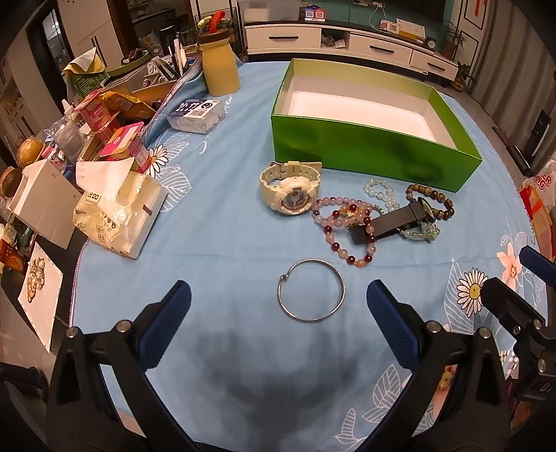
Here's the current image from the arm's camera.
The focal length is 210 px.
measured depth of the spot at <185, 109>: 30.0 cm
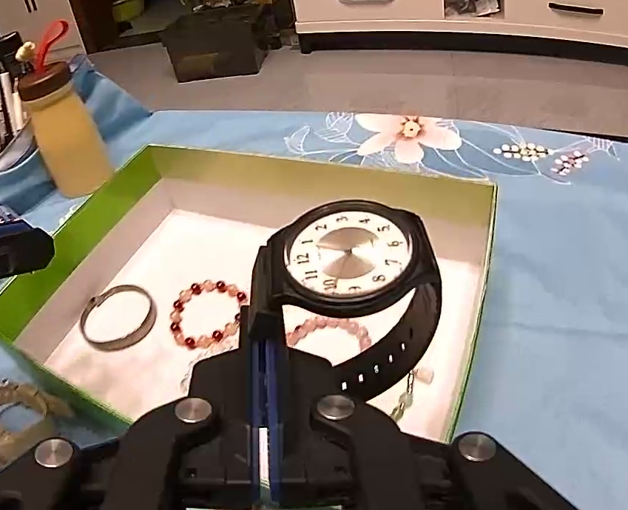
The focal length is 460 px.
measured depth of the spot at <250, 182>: 34.3 cm
